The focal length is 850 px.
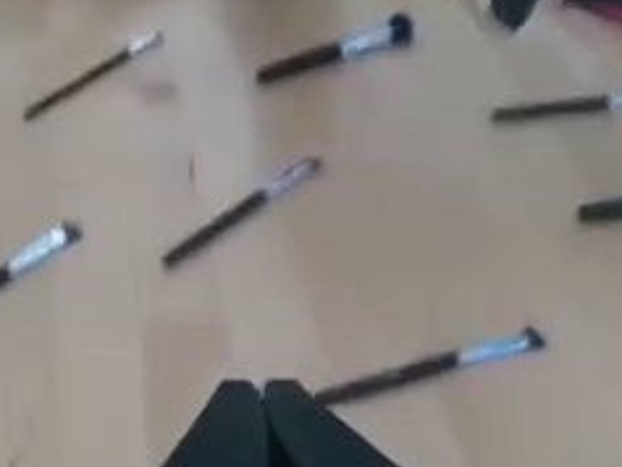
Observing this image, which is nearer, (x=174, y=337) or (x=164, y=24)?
(x=174, y=337)

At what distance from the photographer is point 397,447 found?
0.412 metres

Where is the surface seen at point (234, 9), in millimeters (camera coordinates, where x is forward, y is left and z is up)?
(735, 66, 189)

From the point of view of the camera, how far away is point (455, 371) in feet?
1.478

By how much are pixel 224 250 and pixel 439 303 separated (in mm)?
126

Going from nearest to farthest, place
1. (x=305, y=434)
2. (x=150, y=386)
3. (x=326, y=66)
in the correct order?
(x=305, y=434) < (x=150, y=386) < (x=326, y=66)

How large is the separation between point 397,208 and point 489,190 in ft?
0.209

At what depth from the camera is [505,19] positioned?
497 mm

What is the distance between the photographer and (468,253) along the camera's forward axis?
0.521 m

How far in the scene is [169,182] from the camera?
0.550 metres

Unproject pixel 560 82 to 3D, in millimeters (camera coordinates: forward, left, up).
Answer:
(675, -181, 110)

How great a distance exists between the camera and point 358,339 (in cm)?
46.2

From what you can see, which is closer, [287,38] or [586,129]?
[586,129]

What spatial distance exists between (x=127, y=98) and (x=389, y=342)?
0.285 meters

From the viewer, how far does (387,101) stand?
640 millimetres

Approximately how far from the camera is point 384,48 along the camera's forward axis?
69.9 cm

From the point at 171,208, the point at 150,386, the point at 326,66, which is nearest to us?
the point at 150,386

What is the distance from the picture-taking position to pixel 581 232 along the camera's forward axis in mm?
543

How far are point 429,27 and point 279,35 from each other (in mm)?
123

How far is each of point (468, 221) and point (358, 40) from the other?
8.59 inches

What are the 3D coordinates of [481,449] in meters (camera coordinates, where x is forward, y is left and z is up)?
(0.416, -0.080, -0.103)

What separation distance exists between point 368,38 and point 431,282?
0.271 meters

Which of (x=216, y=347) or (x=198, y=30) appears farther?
(x=198, y=30)
